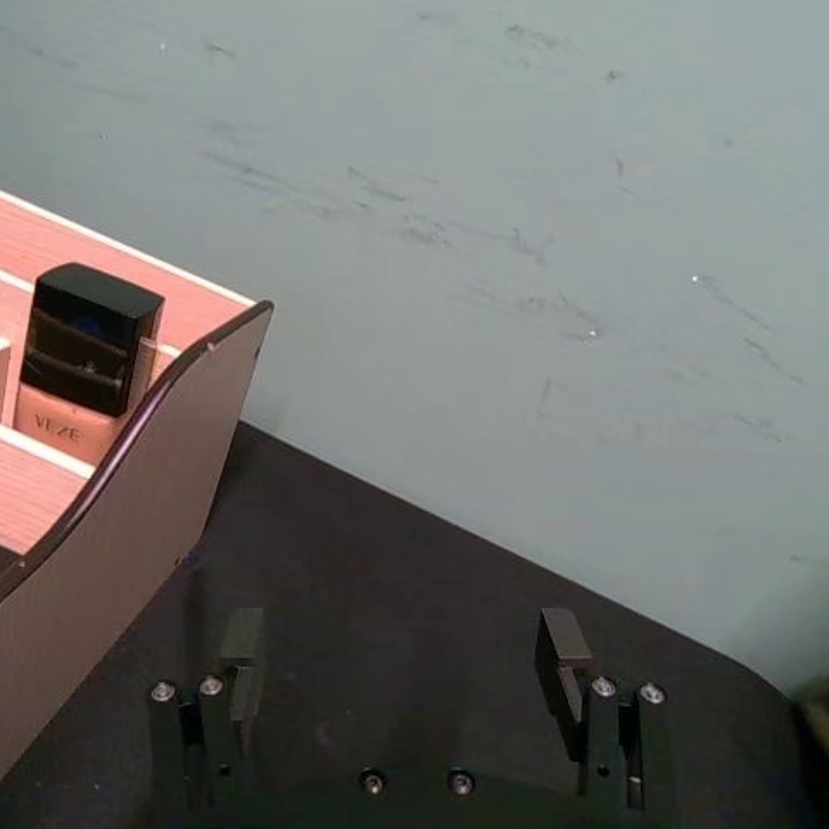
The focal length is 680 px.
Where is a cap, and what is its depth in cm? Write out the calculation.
Position in the image: (92, 318)
Edge pixels: (79, 404), (103, 271)
Apparent size = √((103 − 79)² + (404 − 271)²) = 135 px
Real size ≈ 4.7 cm
Depth = focal length × real size / apparent size = 680 × 4.7 / 135 = 23.7 cm
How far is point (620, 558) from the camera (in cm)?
46.2
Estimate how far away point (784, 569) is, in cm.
43.4
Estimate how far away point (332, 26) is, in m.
0.389
